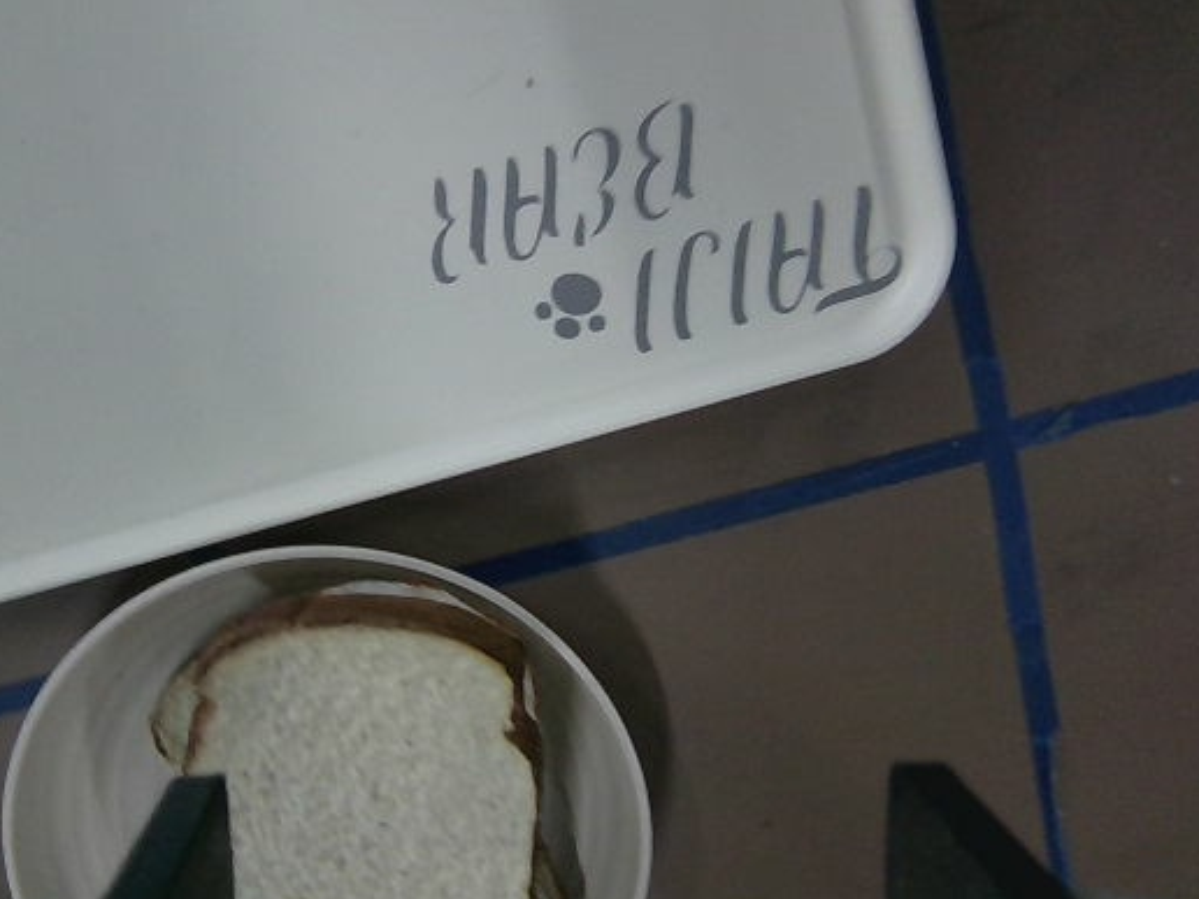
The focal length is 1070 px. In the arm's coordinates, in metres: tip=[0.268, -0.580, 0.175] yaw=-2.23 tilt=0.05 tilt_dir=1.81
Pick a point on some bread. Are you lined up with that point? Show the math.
Bread: at (365, 728)
Spot straight below the gripper: (530, 516)
Gap right in the picture ≈ -0.047 m
Gap up in the picture ≈ -0.049 m
Picture right, in the arm's axes = (cos(yaw), sin(yaw)) = (cos(-2.23), sin(-2.23)) = (-0.612, -0.790)
Picture up, in the arm's axes = (-sin(yaw), cos(yaw)) = (0.790, -0.612)
Move = gap right × picture right + gap up × picture up = -0.047 × (-0.612, -0.790) + (-0.049) × (0.790, -0.612) = (-0.010, 0.067) m
Goal = tip + move = (0.268, -0.580) + (-0.010, 0.067) = (0.258, -0.513) m
Length of the move = √((-0.010)² + 0.067²) = 0.068 m
Lined up (within 0.02 m)? 0.068 ≥ 0.02, so no
